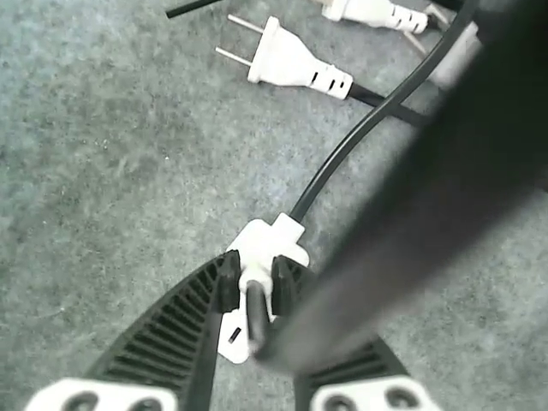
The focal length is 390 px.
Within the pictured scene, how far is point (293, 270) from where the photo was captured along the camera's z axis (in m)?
0.118

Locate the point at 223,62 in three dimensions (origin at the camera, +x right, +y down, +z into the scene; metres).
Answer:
(-0.017, -0.049, 0.136)

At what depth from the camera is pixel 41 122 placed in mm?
138

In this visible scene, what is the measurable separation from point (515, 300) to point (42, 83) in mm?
197

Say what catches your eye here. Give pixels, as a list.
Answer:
- white connector [270,241]

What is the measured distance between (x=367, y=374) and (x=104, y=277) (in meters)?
0.108

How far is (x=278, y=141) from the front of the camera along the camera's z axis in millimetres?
141

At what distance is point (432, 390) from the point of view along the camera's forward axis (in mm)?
163

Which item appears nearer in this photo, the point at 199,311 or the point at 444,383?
the point at 199,311

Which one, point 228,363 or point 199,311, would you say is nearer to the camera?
point 199,311

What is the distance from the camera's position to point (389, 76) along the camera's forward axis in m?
0.137

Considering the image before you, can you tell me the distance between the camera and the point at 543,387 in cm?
16.4

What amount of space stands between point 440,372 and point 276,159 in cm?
11.2

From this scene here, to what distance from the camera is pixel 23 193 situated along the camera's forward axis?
0.459 feet

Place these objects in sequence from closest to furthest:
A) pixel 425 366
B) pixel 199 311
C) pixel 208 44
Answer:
1. pixel 199 311
2. pixel 208 44
3. pixel 425 366

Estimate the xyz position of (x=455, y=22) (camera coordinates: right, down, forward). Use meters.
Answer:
(0.060, -0.058, 0.127)

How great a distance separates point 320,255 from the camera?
5.95 inches

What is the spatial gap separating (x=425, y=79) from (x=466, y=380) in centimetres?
12.4
